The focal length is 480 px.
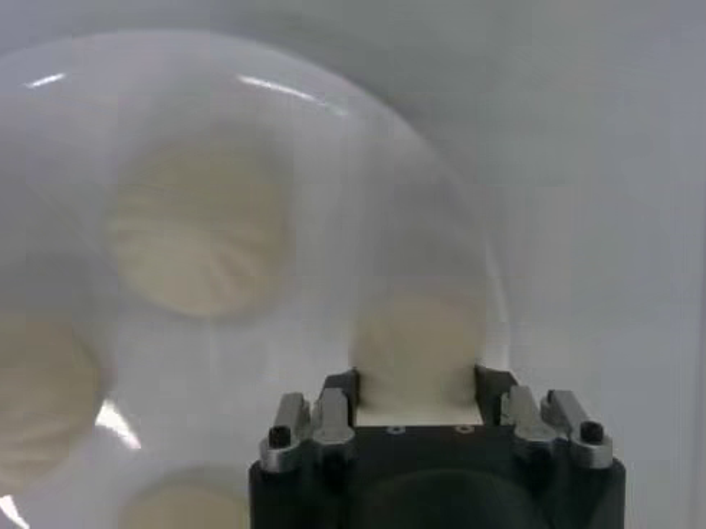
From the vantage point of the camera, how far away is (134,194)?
242mm

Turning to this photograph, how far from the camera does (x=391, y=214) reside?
250 mm

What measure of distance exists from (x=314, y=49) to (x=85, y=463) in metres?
0.24

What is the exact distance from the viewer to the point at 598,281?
300mm

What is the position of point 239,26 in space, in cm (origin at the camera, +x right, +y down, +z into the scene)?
(-5.8, -12.2, 25.1)

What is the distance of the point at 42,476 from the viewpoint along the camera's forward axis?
25.8 cm

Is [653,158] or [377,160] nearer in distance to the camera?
[377,160]

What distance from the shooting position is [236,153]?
23.9cm

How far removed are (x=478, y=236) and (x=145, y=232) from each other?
170 mm

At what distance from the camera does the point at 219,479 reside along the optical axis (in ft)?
0.88

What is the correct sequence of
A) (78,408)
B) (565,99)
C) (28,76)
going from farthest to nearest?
(565,99), (78,408), (28,76)

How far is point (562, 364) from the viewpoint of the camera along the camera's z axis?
11.66 inches

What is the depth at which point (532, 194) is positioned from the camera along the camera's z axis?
0.29m

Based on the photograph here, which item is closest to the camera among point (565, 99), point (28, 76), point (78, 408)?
point (28, 76)

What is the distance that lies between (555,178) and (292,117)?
168mm

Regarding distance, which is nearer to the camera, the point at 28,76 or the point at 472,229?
the point at 28,76

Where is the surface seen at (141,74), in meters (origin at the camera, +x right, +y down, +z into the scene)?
(-0.092, -0.084, 0.218)

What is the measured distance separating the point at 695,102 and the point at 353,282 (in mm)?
275

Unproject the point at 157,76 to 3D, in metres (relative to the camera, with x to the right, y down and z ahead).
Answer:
(-0.086, -0.083, 0.220)

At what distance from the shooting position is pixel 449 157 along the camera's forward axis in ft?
0.91

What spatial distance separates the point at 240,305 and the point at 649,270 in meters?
0.27

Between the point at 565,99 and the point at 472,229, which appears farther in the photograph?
the point at 565,99

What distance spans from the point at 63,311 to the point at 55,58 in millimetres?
112
